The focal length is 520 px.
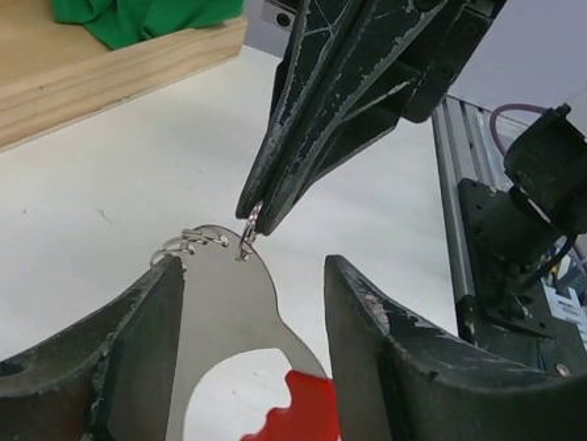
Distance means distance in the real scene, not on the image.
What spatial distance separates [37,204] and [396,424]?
375mm

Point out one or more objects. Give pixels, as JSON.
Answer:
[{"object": "keyring", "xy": [225, 306]}]

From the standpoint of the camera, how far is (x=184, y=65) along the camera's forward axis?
551 millimetres

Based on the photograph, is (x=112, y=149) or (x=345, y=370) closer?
(x=345, y=370)

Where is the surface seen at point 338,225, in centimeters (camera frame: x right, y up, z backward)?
(4.2, -0.4, -48.4)

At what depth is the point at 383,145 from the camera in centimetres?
61.2

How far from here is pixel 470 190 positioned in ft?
1.902

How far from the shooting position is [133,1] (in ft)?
1.886

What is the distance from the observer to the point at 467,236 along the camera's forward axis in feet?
1.741

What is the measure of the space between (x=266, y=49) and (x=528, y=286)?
0.442m

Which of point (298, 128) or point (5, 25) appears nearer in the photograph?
point (298, 128)

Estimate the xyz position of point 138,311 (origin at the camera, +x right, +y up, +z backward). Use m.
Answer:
(-0.030, -0.018, -0.099)

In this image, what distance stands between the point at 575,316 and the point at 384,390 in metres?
0.498

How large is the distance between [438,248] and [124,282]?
30.3 cm

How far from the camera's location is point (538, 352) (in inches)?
17.77

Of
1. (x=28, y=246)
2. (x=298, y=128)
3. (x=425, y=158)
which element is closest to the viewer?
(x=298, y=128)

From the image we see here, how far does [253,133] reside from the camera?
0.540 m

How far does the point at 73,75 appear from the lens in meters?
0.421
